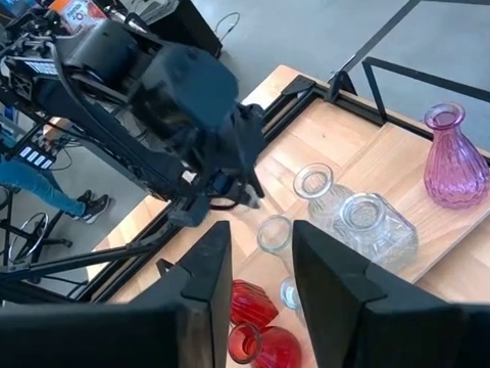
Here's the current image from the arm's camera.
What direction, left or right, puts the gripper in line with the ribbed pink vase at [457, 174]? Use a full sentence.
To center on the ribbed pink vase at [457, 174], the arm must translate right.
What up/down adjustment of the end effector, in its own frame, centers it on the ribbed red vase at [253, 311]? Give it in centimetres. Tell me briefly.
It's 25.7 cm down.
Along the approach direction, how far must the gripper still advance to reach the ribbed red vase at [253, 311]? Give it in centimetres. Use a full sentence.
The approach-axis offset between the TCP and the ribbed red vase at [253, 311] is 25.5 cm.
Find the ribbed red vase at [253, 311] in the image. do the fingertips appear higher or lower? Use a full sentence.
In the image, the fingertips appear higher than the ribbed red vase at [253, 311].
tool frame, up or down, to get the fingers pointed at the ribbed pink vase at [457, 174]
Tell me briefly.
Shift down.
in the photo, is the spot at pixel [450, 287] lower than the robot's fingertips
Yes.
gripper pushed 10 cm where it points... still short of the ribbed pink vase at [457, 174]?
Yes
